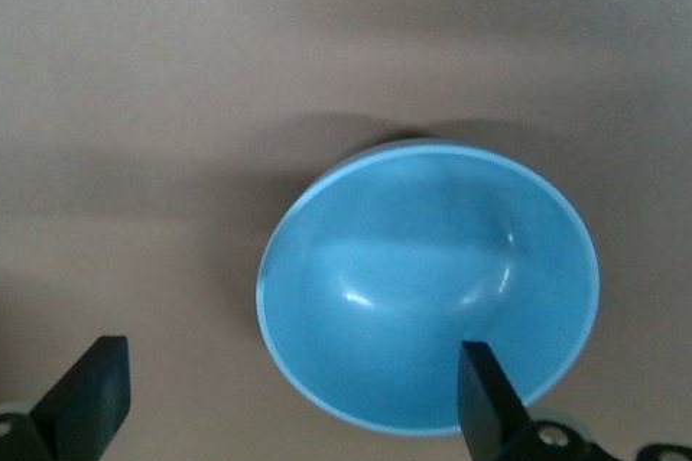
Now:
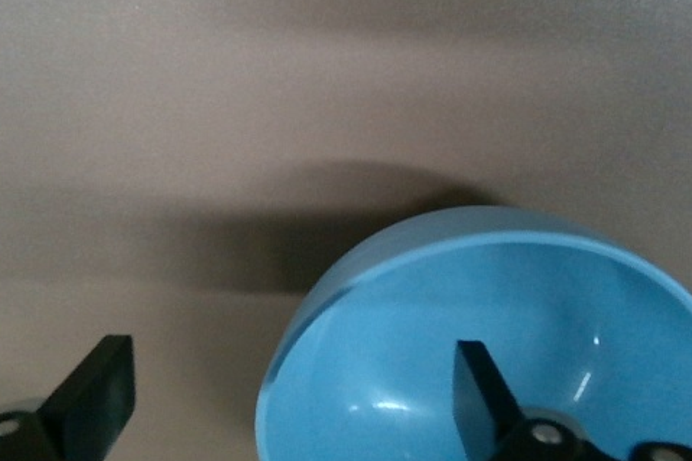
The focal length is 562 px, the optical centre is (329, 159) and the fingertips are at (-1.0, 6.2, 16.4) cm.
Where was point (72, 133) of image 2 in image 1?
[122, 92]
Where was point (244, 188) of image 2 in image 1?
[251, 136]
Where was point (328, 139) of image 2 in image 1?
[313, 95]
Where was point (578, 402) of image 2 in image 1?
[501, 294]
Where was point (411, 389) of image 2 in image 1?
[372, 290]
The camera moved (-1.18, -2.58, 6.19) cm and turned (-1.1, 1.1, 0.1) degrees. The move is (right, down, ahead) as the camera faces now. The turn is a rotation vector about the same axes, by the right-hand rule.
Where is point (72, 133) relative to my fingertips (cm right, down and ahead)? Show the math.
In image 1: (122, 92)
Lens distortion: small
With the camera's turn undone = (122, 92) rotated by (1.1, -1.1, -0.1) degrees = (109, 81)
Shift in y = 81 - 133 = -52 px
Pixels from centre = 81 - 159 = -78 px
Depth = (focal length * move down - pixels from centre * move ahead) / shift = (562 * (-2.58) - (-78) * 6.19) / (-52) = (-1449.96 - (-482.82)) / (-52) = -967.14 / (-52) = 18.6 cm
Right of the camera = (x - centre x) * depth / focal length = (72 - 329) * 18.6 / 562 = -8.5 cm
Down from the camera = (y - centre y) * depth / focal length = (133 - 159) * 18.6 / 562 = -0.9 cm
From the fingertips = (right, down, depth) - fingertips = (-8.5, -0.9, 18.6) - (-1.0, 6.2, 16.4) = (-7.5, -7.1, 2.2) cm
Would the fingertips close on that exact spot? no
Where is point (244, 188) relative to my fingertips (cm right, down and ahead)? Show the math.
In image 1: (251, 136)
Lens distortion: small
With the camera's turn undone = (251, 136) rotated by (1.1, -1.1, -0.1) degrees = (240, 125)
Shift in y = 125 - 188 = -63 px
Pixels from centre = 125 - 159 = -34 px
Depth = (focal length * move down - pixels from centre * move ahead) / shift = (562 * (-2.58) - (-34) * 6.19) / (-63) = (-1449.96 - (-210.46)) / (-63) = -1239.5 / (-63) = 19.7 cm
Right of the camera = (x - centre x) * depth / focal length = (244 - 329) * 19.7 / 562 = -3.0 cm
Down from the camera = (y - centre y) * depth / focal length = (188 - 159) * 19.7 / 562 = 1.0 cm
From the fingertips = (right, down, depth) - fingertips = (-3.0, 1.0, 19.7) - (-1.0, 6.2, 16.4) = (-2.0, -5.2, 3.3) cm
Would the fingertips close on that exact spot? no
